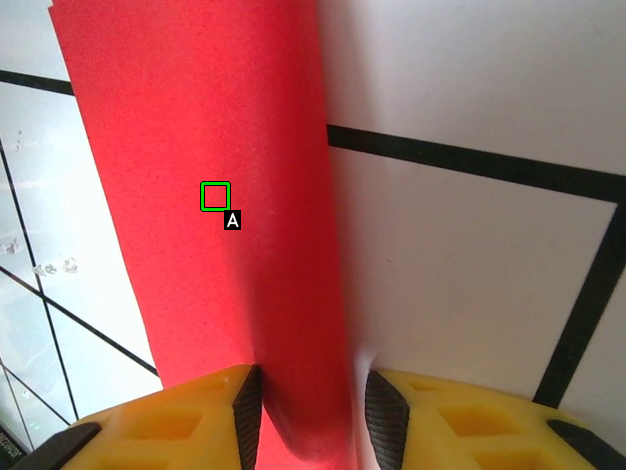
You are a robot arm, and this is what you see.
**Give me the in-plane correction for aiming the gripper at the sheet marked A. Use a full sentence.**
The planar move that aligns the end effector with the sheet marked A is 2.3 centimeters left and 4.3 centimeters up.

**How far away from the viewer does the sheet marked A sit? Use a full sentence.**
In camera coordinates, the sheet marked A has a depth of 8.5 centimeters.

